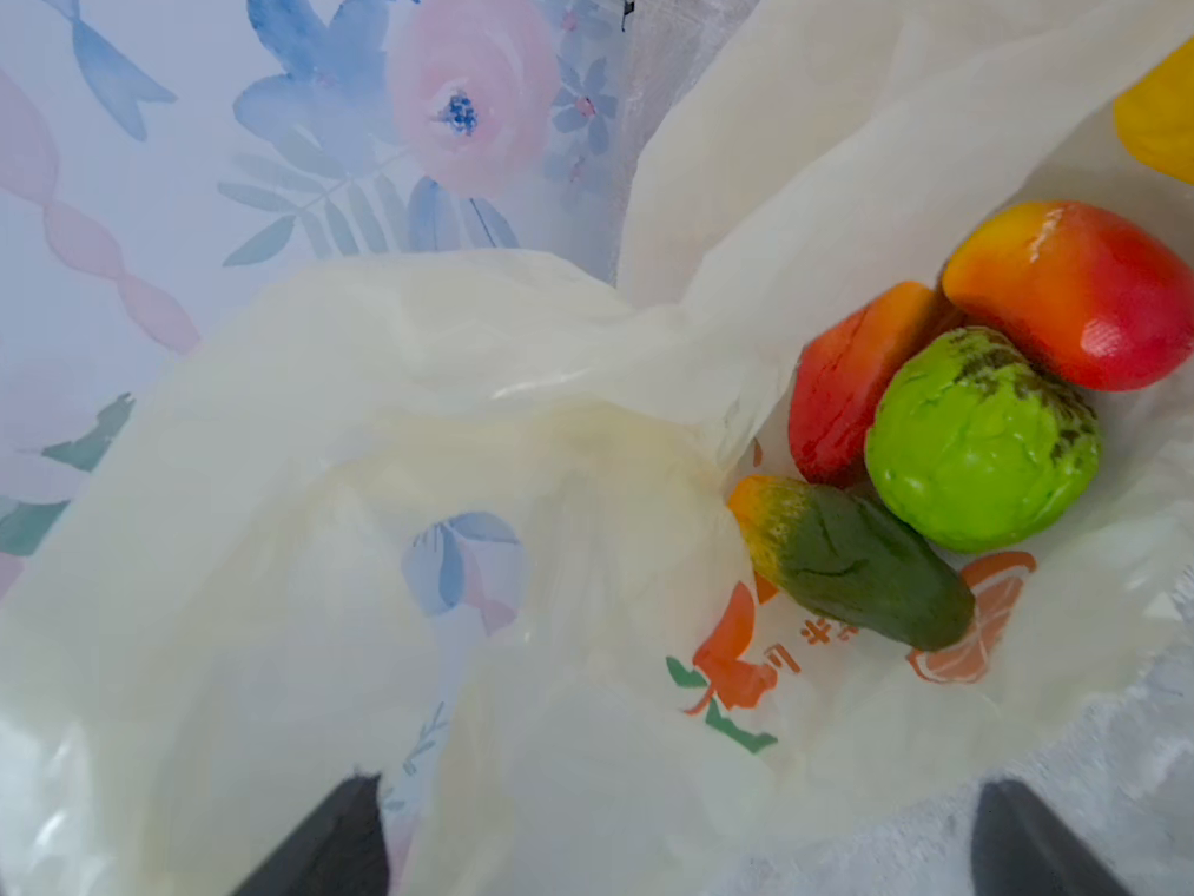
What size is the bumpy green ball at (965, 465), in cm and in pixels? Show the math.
Physical size ≈ 6.0 cm
Opposite edges: (919, 530), (1036, 369)
Apparent size = √((1036 − 919)² + (530 − 369)²) = 199 px
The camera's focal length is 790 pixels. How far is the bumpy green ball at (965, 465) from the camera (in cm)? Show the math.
Depth = focal length × physical size / apparent size = 790 × 6.0 / 199 = 23.8 cm
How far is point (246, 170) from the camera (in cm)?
46.5
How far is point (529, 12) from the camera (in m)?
0.580
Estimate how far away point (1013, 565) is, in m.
0.282
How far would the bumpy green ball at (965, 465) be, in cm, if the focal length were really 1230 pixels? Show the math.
Depth = focal length × physical size / apparent size = 1230 × 6.0 / 199 = 37.1 cm
